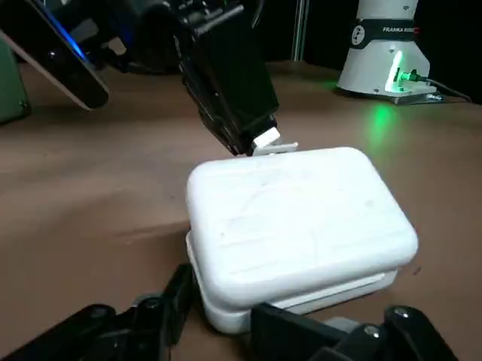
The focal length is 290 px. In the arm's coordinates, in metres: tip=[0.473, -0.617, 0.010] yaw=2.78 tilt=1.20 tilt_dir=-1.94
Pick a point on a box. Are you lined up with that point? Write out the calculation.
Box: at (301, 226)
Going straight down, the gripper lands at: (226, 279)
Error right in the image ~ 0.036 m
Error up in the image ~ 0.001 m
Image right, in the arm's axes = (cos(yaw), sin(yaw)) = (cos(2.78), sin(2.78)) = (-0.935, 0.354)
Image up, in the arm's axes = (-sin(yaw), cos(yaw)) = (-0.354, -0.935)
Move = error right * image right + error up * image up = 0.036 * (-0.935, 0.354) + 0.001 * (-0.354, -0.935) = (-0.034, 0.012) m
New position = tip + move = (0.473, -0.617) + (-0.034, 0.012) = (0.439, -0.605) m
Length of the move = sqrt((-0.034)**2 + 0.012**2) = 0.036 m
Lined up (within 0.02 m)? 0.036 >= 0.02, so no
